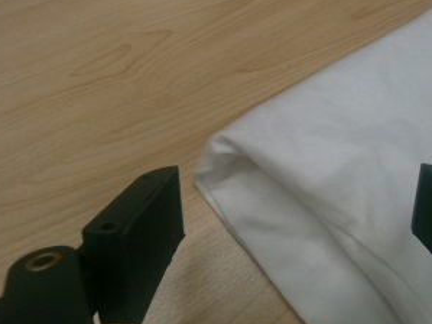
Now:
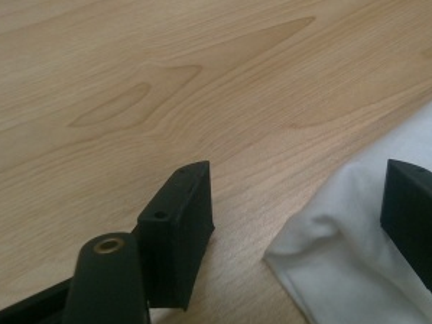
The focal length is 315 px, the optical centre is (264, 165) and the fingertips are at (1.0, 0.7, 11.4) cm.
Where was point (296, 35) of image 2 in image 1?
[248, 5]
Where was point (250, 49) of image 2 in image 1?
[210, 17]
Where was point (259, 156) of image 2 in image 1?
[215, 92]
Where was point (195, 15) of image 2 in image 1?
out of view
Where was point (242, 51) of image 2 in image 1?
[203, 18]
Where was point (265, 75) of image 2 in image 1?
[221, 36]
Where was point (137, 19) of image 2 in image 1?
out of view
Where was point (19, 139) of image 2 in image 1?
[32, 85]
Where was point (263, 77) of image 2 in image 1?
[220, 37]
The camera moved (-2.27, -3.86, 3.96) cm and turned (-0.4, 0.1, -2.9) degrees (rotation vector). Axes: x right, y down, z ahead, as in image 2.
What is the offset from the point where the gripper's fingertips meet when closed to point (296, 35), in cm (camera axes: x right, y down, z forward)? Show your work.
Match in image 1: (248, 5)
Lens distortion: small
Without the rotation = (248, 5) rotated by (0.4, -0.1, 2.9) degrees = (256, 2)
Disparity in x = 256 - 296 = -40 px
Pixels from centre = 256 - 264 = -8 px
Depth = (focal length * move right - pixels from centre * move ahead) / disparity = (315 * (-2.27) - (-8) * 3.96) / (-40) = (-715.05 - (-31.68)) / (-40) = -683.37 / (-40) = 17.1 cm
Right of the camera = (x - centre x) * depth / focal length = (296 - 264) * 17.1 / 315 = 1.7 cm
Down from the camera = (y - centre y) * depth / focal length = (35 - 165) * 17.1 / 315 = -7.1 cm
Offset = (right, down, depth) - fingertips = (1.7, -7.1, 17.1) - (1.0, 0.7, 11.4) = (0.7, -7.8, 5.7) cm
Is that point where the fingertips would close? no
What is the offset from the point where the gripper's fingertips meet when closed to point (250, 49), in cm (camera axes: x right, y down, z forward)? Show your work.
Match in image 1: (210, 17)
Lens distortion: small
Without the rotation = (210, 17) rotated by (0.4, -0.1, 2.9) degrees = (217, 12)
Disparity in y = 12 - 49 = -37 px
Pixels from centre = 12 - 165 = -153 px
Depth = (focal length * move down - pixels from centre * move ahead) / disparity = (315 * (-3.86) - (-153) * 3.96) / (-37) = (-1215.9 - (-605.88)) / (-37) = -610.02 / (-37) = 16.5 cm
Right of the camera = (x - centre x) * depth / focal length = (250 - 264) * 16.5 / 315 = -0.7 cm
Down from the camera = (y - centre y) * depth / focal length = (49 - 165) * 16.5 / 315 = -6.1 cm
Offset = (right, down, depth) - fingertips = (-0.7, -6.1, 16.5) - (1.0, 0.7, 11.4) = (-1.7, -6.8, 5.1) cm
Is that point where the fingertips would close? no
